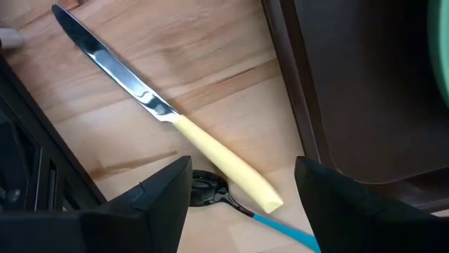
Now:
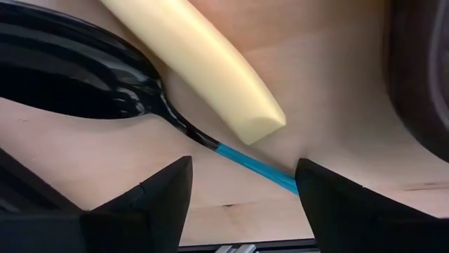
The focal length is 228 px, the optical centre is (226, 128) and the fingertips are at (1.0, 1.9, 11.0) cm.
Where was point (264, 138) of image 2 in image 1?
[275, 210]
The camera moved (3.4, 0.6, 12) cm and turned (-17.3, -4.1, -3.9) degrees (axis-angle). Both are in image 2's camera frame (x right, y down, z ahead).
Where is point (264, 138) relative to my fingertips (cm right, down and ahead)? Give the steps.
Same point in image 1: (275, 210)
Lens distortion: small, but the shift is too small to rely on once the turn is undone
Depth by eye ≈ 9.4 cm
Right of the camera = (x - centre x) * depth / focal length = (264 - 226) * 9.4 / 228 = 1.6 cm
Down from the camera = (y - centre y) * depth / focal length = (138 - 128) * 9.4 / 228 = 0.4 cm
From the fingertips = (right, down, depth) - fingertips = (1.6, 0.4, 9.4) - (1.0, 1.9, 11.0) = (0.6, -1.5, -1.6) cm
Would the fingertips close on that exact spot? no
